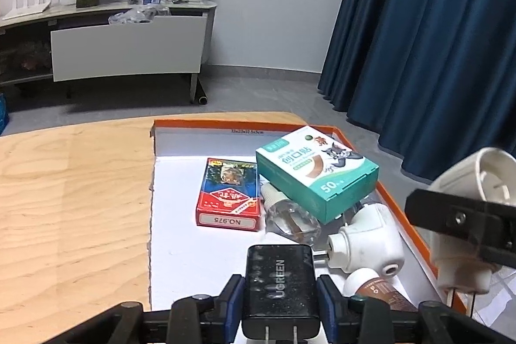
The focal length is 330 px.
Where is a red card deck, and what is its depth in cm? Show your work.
Position in the image: (230, 194)
Edges: (200, 191), (258, 197)
Size in pixels = sqrt((258 - 200)^2 + (197 - 191)^2) = 58 px
Actual size ≈ 5.6 cm
Distance from the camera = focal length * actual size / size in pixels = 330 * 5.6 / 58 = 31.9 cm
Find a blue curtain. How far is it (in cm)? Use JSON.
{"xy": [479, 33], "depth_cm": 82.0}
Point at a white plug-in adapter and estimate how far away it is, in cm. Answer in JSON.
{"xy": [370, 246], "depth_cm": 26.2}
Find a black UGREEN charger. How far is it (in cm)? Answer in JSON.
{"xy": [280, 286], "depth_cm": 13.8}
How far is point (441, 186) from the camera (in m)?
0.14
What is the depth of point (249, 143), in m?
0.38
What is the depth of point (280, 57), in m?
1.67
